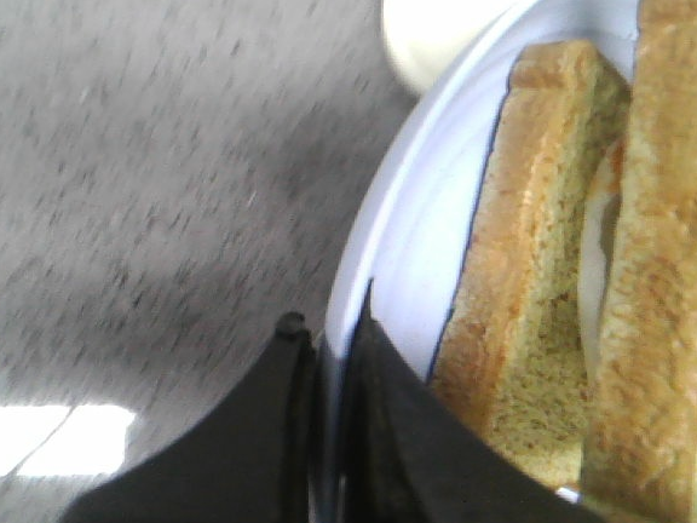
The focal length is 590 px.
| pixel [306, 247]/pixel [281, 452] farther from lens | pixel [306, 247] |
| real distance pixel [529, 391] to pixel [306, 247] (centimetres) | 10.0 |
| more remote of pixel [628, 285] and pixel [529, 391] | pixel [529, 391] |
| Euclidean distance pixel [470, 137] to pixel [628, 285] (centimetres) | 5.6 |
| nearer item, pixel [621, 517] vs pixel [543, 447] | pixel [621, 517] |
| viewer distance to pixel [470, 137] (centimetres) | 15.5 |
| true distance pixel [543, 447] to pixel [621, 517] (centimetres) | 4.2 |
